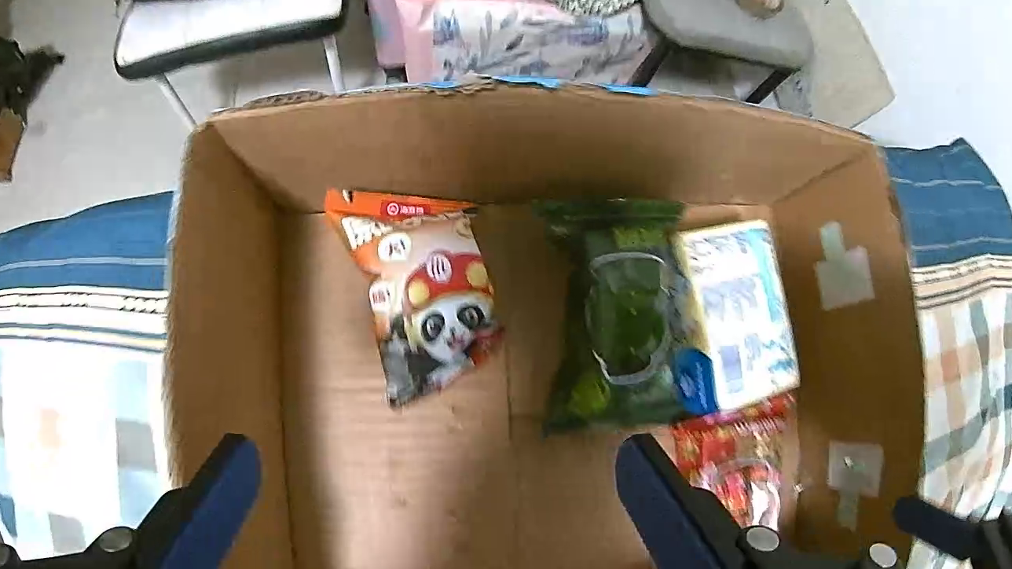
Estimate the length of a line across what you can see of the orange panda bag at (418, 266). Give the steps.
Physical size ~ 9.0 cm
Opposite edges: (394, 194), (456, 378)
Size in the image = sqrt((456 - 394)**2 + (378 - 194)**2) = 194 px
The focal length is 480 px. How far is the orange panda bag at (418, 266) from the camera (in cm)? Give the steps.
Depth = focal length * physical size / size in the image = 480 * 9.0 / 194 = 22.3 cm
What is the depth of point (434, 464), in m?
0.242
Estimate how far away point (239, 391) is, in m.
0.190
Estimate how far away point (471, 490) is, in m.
0.241
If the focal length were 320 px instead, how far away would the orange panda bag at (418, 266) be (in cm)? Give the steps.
Depth = focal length * physical size / size in the image = 320 * 9.0 / 194 = 14.8 cm
